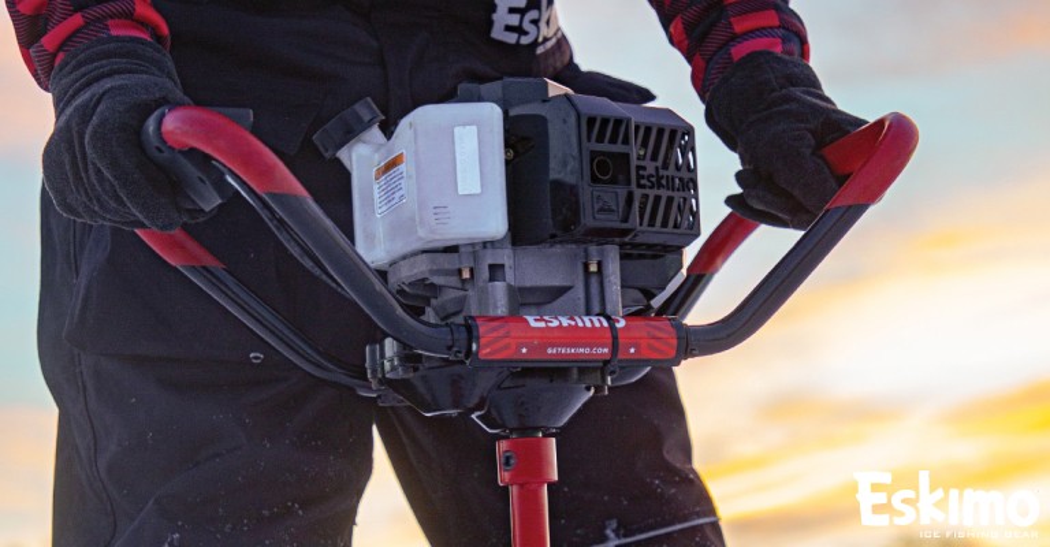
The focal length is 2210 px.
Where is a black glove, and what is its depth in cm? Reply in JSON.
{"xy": [111, 136], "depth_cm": 157.7}
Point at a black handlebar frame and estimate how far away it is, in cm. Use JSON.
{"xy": [516, 331], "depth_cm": 154.7}
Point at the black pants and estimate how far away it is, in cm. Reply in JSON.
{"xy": [323, 464], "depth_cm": 190.2}
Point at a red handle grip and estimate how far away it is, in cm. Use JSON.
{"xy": [842, 159], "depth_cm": 174.5}
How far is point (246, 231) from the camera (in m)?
1.899
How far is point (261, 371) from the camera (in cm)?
188.9
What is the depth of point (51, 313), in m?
1.949
